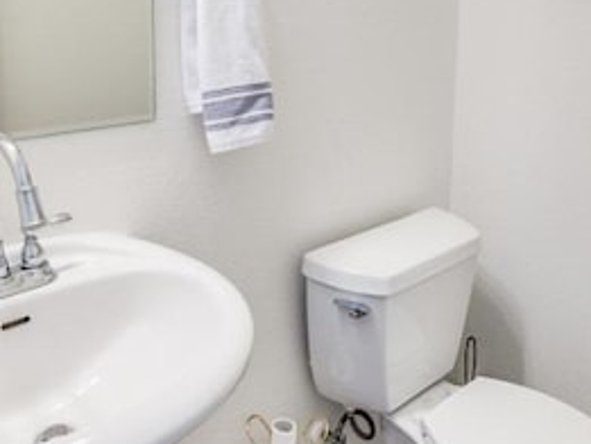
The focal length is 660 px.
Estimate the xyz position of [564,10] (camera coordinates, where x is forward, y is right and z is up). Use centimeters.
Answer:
(141, 60, 47)

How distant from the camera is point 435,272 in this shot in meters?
1.37

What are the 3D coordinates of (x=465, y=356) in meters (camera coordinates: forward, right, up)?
(1.80, 0.46, -0.36)

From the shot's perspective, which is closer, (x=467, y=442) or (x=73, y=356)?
(x=73, y=356)

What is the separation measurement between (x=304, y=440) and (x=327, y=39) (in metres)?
0.88

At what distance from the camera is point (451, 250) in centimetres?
139

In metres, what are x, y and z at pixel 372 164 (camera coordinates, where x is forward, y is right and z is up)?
(1.48, 0.18, 0.13)

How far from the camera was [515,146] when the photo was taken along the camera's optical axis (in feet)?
5.13

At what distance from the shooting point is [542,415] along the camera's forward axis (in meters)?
1.30

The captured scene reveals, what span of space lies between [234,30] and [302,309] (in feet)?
2.05

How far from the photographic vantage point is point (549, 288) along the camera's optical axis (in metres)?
1.58

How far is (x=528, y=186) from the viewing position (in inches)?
61.4

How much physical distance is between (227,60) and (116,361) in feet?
1.62

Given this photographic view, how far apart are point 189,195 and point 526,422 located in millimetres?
778

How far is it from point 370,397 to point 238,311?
63 centimetres

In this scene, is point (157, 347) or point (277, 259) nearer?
point (157, 347)

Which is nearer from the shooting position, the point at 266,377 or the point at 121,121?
the point at 121,121

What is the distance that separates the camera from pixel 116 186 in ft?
3.49

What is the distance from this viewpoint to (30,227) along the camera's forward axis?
807 mm

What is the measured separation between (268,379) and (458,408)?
39 centimetres

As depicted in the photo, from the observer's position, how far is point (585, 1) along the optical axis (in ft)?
4.49
